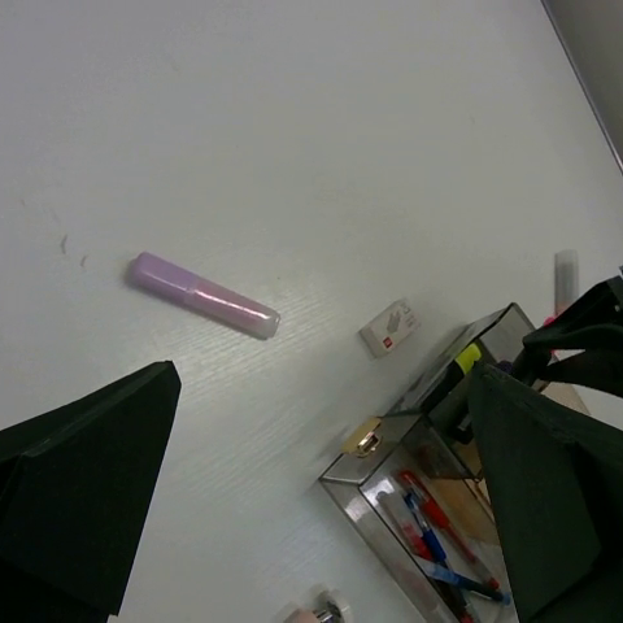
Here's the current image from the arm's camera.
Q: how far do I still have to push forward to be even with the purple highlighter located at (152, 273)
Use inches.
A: 7.0 in from the fingertips.
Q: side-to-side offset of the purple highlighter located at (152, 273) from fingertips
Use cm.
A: Probably 12.8 cm left.
